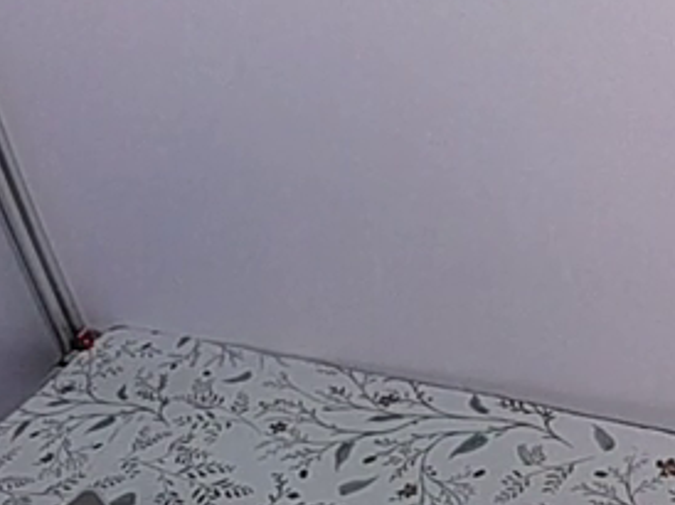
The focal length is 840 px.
Along the viewing direction, how far away is pixel (x=272, y=136)? Answer in a sentence. Answer: Its depth is about 25.6 inches.
What's the depth to pixel (x=565, y=373)? Tell me briefly. Answer: Roughly 24.3 inches.
How far is pixel (x=420, y=208) from me, looking through this camera? Tell me briefly. Answer: 24.2 inches, roughly.
Pixel (x=402, y=452) to pixel (x=420, y=208), how far? Answer in a sentence. Answer: It comes to 7.2 inches.
How far does pixel (x=185, y=156) lie from the point of view of this shot? Answer in a sentence. Answer: The depth is 28.1 inches.
